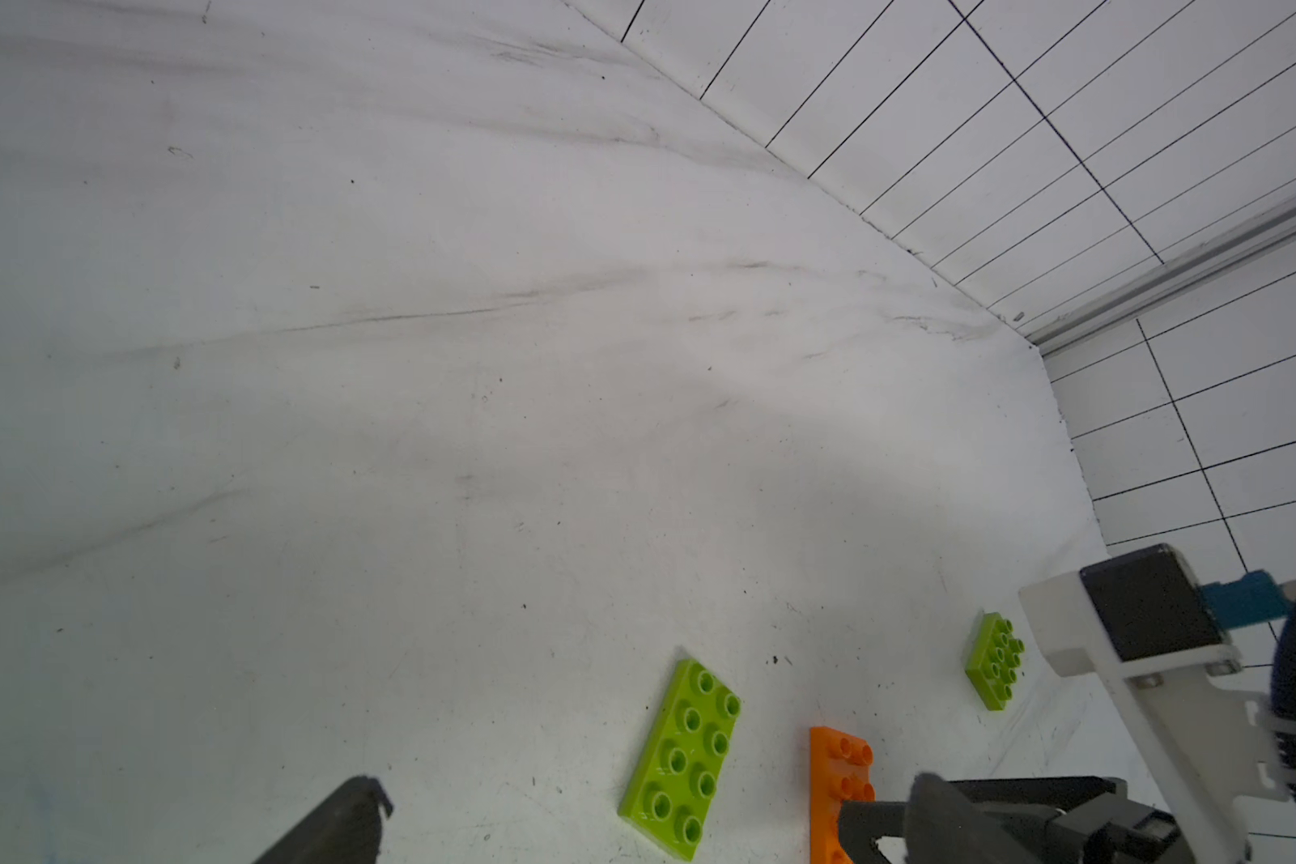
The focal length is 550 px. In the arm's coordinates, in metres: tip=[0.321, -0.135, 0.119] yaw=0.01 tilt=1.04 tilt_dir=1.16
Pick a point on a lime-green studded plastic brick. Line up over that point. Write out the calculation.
Lime-green studded plastic brick: pixel (672, 787)
Spot straight below the gripper: (432, 780)
Error right in the picture: about 0.089 m
Error up in the picture: about -0.004 m
Picture right, in the arm's axes = (cos(yaw), sin(yaw)) = (cos(0.01), sin(0.01)) = (1.000, 0.010)
Picture up, in the arm's axes = (-sin(yaw), cos(yaw)) = (-0.010, 1.000)
Move = error right * picture right + error up * picture up = 0.089 * (1.000, 0.010) + (-0.004) * (-0.010, 1.000) = (0.089, -0.003) m
Goal = tip + move = (0.321, -0.135) + (0.089, -0.003) = (0.410, -0.138) m
Length of the move = sqrt(0.089^2 + (-0.003)^2) = 0.089 m
Lined up to begin with (within 0.02 m)? 0.089 >= 0.02, so no
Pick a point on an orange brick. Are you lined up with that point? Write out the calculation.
Orange brick: pixel (839, 754)
Spot straight below the gripper: (432, 780)
Error right in the picture: about 0.191 m
Error up in the picture: about 0.007 m
Picture right, in the arm's axes = (cos(yaw), sin(yaw)) = (cos(0.01), sin(0.01)) = (1.000, 0.010)
Picture up, in the arm's axes = (-sin(yaw), cos(yaw)) = (-0.010, 1.000)
Move = error right * picture right + error up * picture up = 0.191 * (1.000, 0.010) + 0.007 * (-0.010, 1.000) = (0.191, 0.009) m
Goal = tip + move = (0.321, -0.135) + (0.191, 0.009) = (0.512, -0.126) m
Length of the move = sqrt(0.191^2 + 0.009^2) = 0.191 m
Lined up (within 0.02 m)? 0.191 >= 0.02, so no
